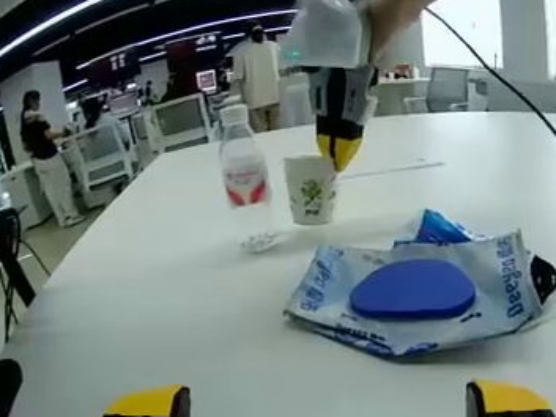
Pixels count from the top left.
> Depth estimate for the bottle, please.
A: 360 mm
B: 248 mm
A: 360 mm
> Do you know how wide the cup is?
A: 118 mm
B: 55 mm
B: 55 mm
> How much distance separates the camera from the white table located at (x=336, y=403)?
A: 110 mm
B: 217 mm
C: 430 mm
B: 217 mm
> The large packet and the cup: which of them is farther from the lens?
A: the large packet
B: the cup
B: the cup
